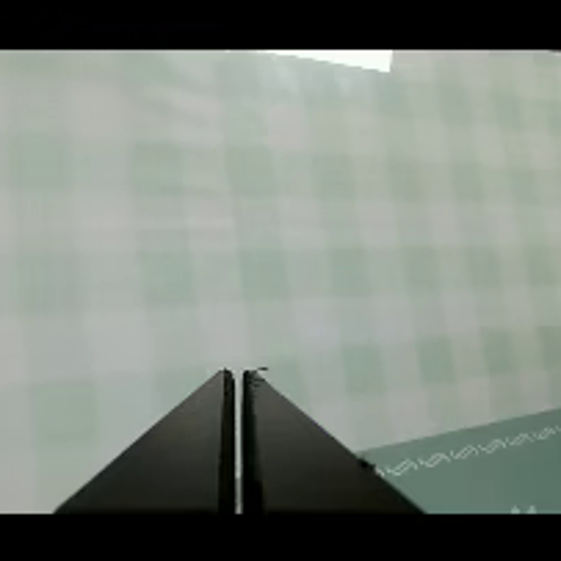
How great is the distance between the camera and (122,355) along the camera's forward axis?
417 mm

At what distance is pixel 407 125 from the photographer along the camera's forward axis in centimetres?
59.6

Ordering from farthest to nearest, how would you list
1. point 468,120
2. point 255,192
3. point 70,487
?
point 468,120 → point 255,192 → point 70,487

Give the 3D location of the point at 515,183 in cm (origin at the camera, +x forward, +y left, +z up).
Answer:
(66.1, -22.8, 9.4)

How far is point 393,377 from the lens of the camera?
1.738 ft

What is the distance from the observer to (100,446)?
0.398 meters

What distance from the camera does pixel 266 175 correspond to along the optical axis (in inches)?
19.85

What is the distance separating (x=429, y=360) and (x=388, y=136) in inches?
7.67

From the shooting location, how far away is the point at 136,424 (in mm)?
412

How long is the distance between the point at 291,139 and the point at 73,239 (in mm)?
196

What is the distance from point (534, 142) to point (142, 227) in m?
0.442

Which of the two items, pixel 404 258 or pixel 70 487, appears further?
pixel 404 258

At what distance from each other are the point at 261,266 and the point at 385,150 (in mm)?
171

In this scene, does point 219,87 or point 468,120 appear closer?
point 219,87

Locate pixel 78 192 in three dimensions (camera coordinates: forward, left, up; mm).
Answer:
(423, 130, 57)

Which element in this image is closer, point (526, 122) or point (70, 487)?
point (70, 487)

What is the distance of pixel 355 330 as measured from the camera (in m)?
0.519

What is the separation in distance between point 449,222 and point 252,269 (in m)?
0.212

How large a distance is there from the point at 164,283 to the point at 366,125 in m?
0.238

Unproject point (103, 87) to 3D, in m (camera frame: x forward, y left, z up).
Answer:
(0.447, 0.120, 0.131)

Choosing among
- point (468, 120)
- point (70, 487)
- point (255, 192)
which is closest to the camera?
point (70, 487)

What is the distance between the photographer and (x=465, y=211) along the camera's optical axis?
615mm

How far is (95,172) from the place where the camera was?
1.416 feet
